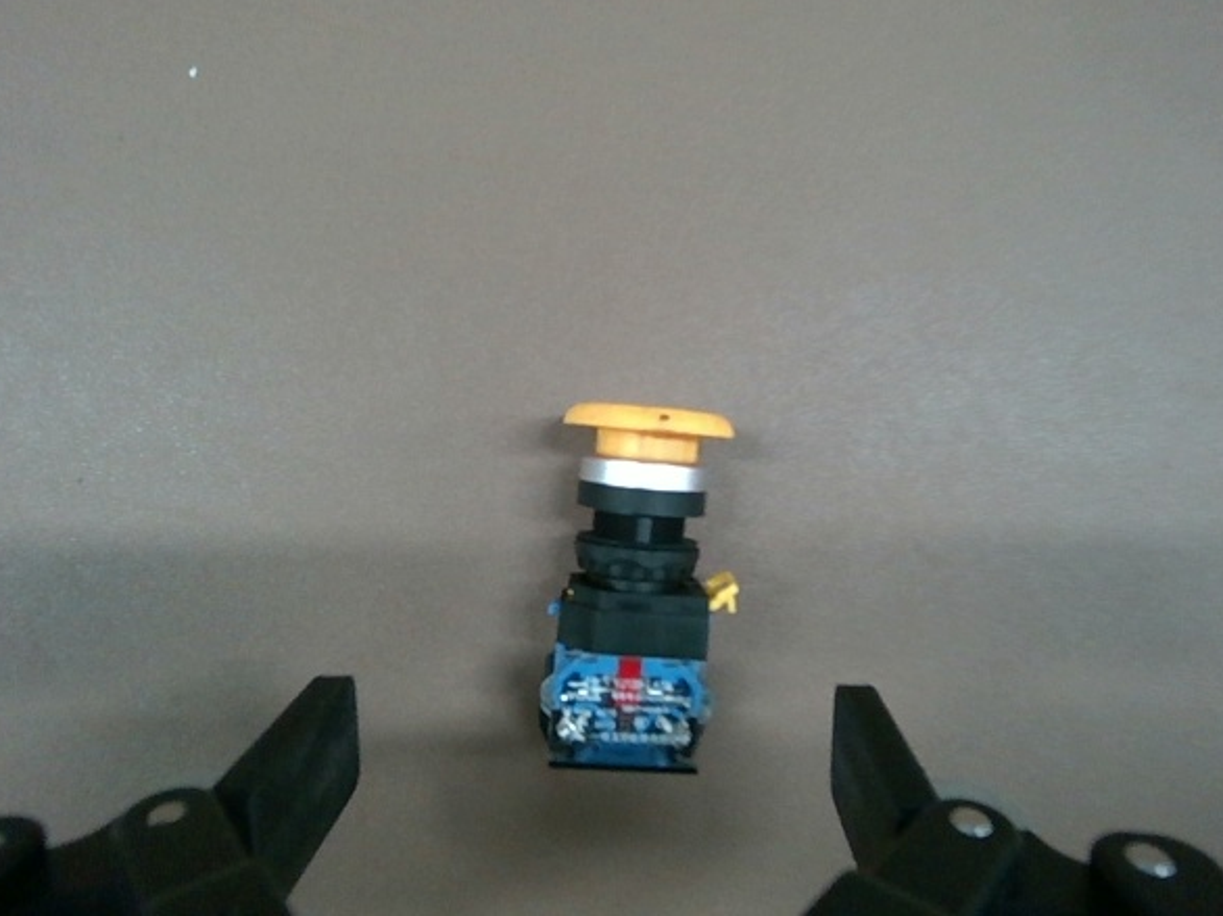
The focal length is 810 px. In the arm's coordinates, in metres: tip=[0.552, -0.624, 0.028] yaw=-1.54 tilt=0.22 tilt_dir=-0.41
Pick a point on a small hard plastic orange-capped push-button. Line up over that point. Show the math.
Small hard plastic orange-capped push-button: at (635, 593)
Going straight down, the gripper lands at: (596, 729)
Error right in the image ≈ 0.008 m
Error up in the image ≈ 0.028 m
Image right, in the arm's axes = (cos(yaw), sin(yaw)) = (cos(-1.54), sin(-1.54)) = (0.031, -1.000)
Image up, in the arm's axes = (-sin(yaw), cos(yaw)) = (1.000, 0.031)
Move = error right * image right + error up * image up = 0.008 * (0.031, -1.000) + 0.028 * (1.000, 0.031) = (0.028, -0.007) m
Target = tip + move = (0.552, -0.624) + (0.028, -0.007) = (0.580, -0.631) m
Distance to move = sqrt(0.028^2 + (-0.007)^2) = 0.029 m
Lined up already (within 0.02 m)? 0.029 >= 0.02, so no
